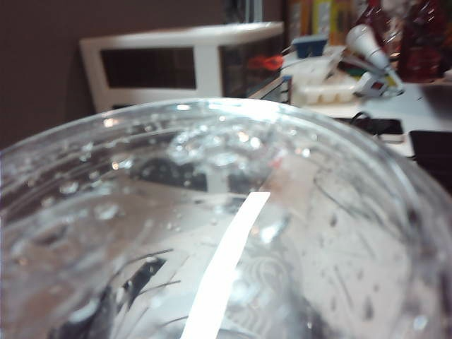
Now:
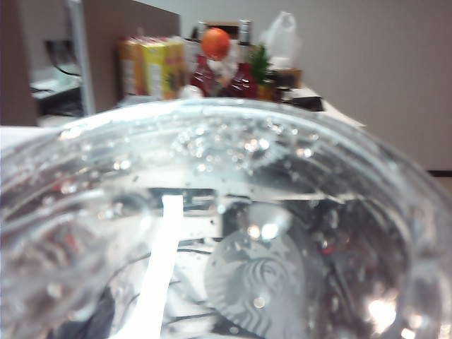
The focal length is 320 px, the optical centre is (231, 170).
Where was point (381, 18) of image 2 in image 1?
out of view
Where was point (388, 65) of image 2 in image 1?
out of view
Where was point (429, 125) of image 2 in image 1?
out of view
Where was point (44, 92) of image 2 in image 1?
hidden
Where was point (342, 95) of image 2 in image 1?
out of view
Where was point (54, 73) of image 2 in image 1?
hidden
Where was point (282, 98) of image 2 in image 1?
out of view
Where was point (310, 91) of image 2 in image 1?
out of view
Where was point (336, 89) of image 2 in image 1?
out of view
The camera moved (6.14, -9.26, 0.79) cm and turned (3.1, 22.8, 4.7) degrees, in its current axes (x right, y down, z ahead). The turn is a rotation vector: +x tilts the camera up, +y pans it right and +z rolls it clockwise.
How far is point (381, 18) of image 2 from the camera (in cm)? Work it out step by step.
In image 1: out of view, so can't triangulate
Depth: about 172.0 cm
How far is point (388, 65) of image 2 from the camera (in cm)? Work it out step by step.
In image 1: out of view, so can't triangulate
Depth: about 181.8 cm
